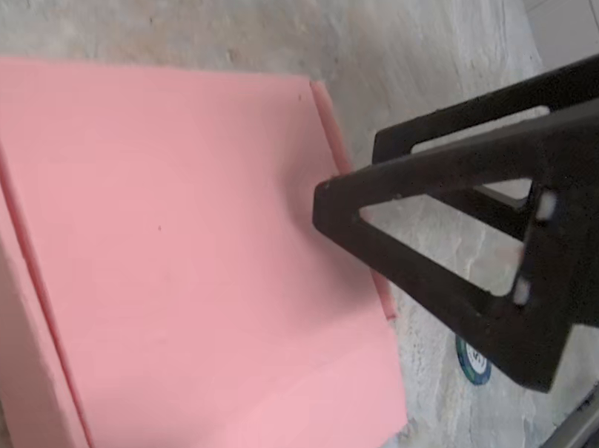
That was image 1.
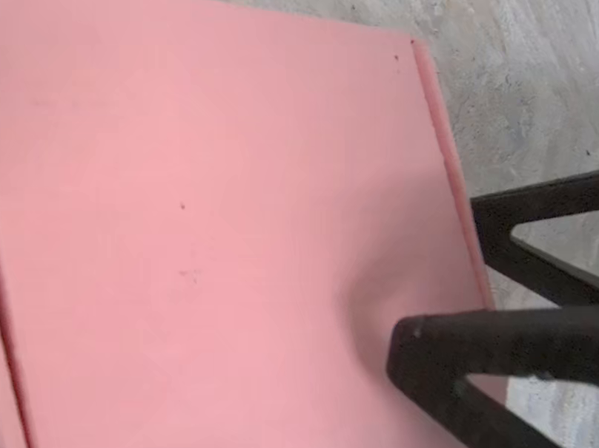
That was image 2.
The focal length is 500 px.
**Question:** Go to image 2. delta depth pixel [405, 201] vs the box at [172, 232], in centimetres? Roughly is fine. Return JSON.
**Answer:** {"answer_cm": 6}

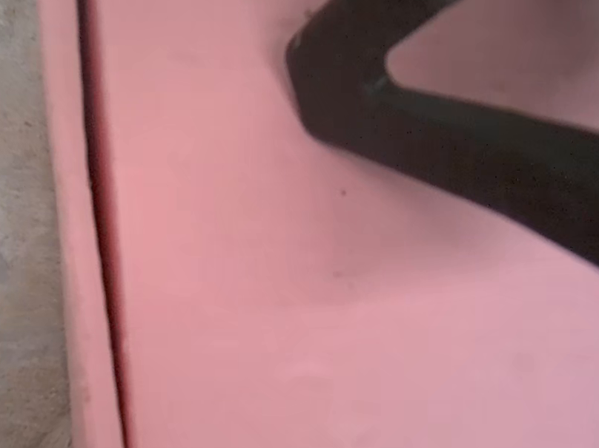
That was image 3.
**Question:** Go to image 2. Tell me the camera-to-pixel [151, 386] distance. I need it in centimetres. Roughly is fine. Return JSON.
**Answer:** {"answer_cm": 9}

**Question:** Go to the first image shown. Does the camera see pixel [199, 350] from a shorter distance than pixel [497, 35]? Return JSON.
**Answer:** {"answer": true}

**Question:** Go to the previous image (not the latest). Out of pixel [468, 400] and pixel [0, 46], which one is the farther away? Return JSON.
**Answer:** {"answer": "pixel [468, 400]"}

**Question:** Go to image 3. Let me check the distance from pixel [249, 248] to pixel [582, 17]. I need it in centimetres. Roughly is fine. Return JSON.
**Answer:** {"answer_cm": 10}

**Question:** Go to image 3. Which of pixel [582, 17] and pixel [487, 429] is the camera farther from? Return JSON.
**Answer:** {"answer": "pixel [582, 17]"}

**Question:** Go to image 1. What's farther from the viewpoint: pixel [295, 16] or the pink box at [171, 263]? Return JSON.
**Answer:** {"answer": "pixel [295, 16]"}

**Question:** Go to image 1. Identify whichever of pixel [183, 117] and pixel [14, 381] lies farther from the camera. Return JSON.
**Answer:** {"answer": "pixel [183, 117]"}

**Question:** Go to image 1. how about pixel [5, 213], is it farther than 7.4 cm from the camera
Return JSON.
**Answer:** {"answer": true}

